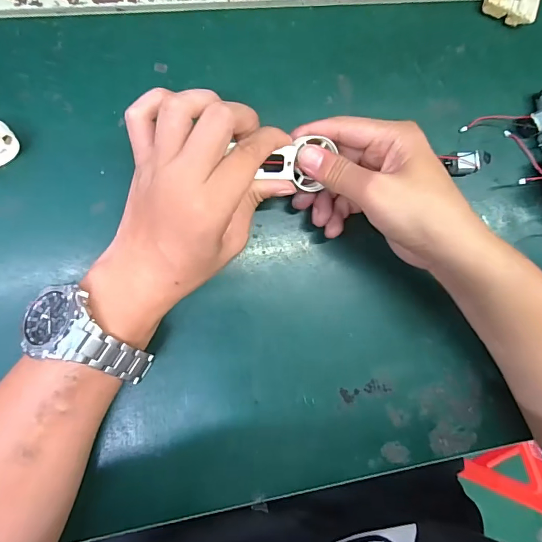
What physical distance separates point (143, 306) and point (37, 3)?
263 mm

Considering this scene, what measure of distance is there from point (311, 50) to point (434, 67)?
0.376ft

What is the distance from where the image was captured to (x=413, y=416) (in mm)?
334

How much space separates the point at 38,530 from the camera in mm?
244

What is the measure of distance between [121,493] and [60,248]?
0.185 metres

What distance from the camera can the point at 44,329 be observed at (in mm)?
241

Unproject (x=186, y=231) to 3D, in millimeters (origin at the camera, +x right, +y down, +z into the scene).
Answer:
(-51, -24, 231)

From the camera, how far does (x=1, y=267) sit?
0.289m

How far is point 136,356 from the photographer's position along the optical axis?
26.1 centimetres

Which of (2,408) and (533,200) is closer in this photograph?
(2,408)

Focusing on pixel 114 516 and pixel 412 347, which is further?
pixel 412 347

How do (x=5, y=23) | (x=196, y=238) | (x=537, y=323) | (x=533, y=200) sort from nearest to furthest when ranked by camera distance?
(x=196, y=238) → (x=537, y=323) → (x=5, y=23) → (x=533, y=200)

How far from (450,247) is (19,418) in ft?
0.915

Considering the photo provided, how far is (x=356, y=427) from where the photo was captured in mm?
325

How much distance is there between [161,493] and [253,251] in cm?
19.2

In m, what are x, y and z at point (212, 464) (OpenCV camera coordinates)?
(-0.045, 0.145, 0.306)

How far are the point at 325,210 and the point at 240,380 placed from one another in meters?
0.148

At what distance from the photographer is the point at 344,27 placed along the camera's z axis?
0.332m

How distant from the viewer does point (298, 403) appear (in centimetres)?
31.9

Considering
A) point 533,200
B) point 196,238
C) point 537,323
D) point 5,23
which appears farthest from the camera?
point 533,200

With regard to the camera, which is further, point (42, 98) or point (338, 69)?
point (338, 69)

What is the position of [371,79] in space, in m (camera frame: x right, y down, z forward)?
(0.089, -0.171, 0.338)

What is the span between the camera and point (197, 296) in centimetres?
30.8
